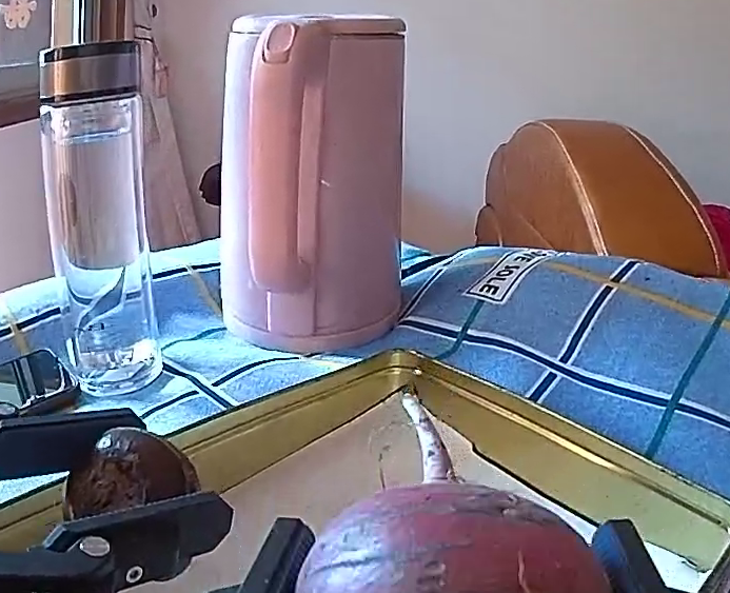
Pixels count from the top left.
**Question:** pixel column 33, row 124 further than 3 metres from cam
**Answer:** no

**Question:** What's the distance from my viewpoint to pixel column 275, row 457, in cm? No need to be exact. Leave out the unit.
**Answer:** 30

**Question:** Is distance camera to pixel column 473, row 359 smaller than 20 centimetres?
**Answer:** no

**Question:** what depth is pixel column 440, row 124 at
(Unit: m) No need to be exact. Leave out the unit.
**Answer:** 2.42

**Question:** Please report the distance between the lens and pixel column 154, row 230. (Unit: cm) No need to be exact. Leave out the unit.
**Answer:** 233

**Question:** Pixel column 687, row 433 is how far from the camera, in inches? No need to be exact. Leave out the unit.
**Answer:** 12

